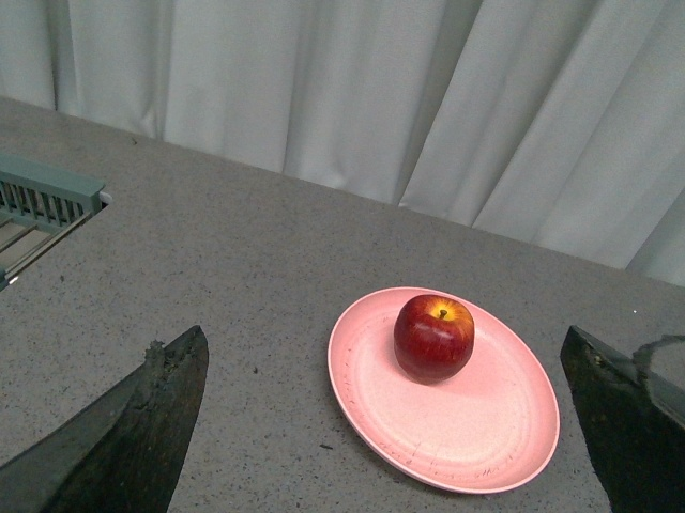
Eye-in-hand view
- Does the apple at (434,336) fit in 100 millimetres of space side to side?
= yes
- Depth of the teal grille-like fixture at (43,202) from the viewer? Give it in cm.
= 57.5
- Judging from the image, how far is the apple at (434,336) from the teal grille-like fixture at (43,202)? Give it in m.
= 0.546
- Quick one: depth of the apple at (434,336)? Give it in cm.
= 37.7
